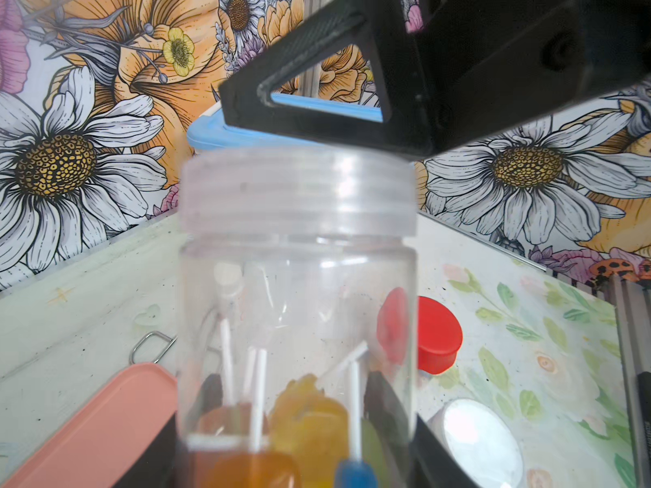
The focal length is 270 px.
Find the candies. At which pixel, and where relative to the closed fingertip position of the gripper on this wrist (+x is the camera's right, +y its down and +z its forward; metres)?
(307,416), offset (0.007, -0.017, -0.042)

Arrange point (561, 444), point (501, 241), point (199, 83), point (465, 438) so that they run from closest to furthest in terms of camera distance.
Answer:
point (465, 438), point (561, 444), point (199, 83), point (501, 241)

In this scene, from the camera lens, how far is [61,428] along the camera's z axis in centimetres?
25.3

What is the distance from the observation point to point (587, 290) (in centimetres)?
55.9

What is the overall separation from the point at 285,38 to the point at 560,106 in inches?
3.28

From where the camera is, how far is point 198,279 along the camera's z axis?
5.6 cm

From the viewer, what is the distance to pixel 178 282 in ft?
1.36

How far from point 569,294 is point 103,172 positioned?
0.82 m

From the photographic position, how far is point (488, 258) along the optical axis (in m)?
0.56

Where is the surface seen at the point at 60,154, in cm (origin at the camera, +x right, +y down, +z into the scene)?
(-39.7, -12.5, 36.5)

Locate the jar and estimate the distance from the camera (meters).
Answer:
[297, 295], 0.058 meters

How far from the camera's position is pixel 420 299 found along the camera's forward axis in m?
0.32

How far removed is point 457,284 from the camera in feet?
1.64

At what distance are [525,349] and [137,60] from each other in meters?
0.71

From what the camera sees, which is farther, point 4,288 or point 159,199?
point 159,199

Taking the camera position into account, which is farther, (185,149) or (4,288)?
(185,149)

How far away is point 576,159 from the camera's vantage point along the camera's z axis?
529mm

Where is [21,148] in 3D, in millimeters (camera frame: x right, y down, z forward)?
(-416, -123, 327)
